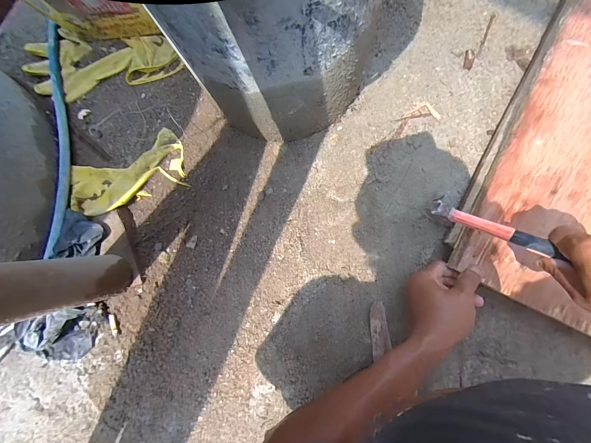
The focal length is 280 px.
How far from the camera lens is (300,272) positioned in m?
0.455

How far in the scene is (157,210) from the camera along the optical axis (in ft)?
1.556

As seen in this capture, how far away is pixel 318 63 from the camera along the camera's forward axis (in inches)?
11.89

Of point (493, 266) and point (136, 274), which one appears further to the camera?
point (136, 274)

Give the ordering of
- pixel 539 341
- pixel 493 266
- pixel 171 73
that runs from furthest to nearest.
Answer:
1. pixel 171 73
2. pixel 539 341
3. pixel 493 266

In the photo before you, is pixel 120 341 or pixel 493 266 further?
pixel 120 341

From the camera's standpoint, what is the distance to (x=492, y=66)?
0.463m

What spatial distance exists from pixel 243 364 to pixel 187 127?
40.8 cm

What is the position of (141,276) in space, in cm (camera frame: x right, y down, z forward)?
(-24.7, 8.8, 45.0)

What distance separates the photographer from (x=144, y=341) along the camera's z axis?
0.448 metres

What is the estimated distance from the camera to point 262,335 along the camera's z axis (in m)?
0.448

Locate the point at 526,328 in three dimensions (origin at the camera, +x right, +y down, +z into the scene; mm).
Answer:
(351, 163, 428)

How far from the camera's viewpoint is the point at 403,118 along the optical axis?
18.44 inches

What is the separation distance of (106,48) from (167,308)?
489mm

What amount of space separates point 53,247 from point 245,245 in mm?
293

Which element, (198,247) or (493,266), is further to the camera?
(198,247)

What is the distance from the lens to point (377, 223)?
17.99 inches

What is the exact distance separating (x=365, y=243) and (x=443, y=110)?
25.6cm

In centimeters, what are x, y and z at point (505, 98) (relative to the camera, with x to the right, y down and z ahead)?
(34.2, -20.1, 45.8)

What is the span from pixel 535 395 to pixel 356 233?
13.06 inches

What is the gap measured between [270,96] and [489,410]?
34.2cm

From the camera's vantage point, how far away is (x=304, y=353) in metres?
0.444

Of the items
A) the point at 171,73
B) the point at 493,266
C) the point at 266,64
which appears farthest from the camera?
the point at 171,73
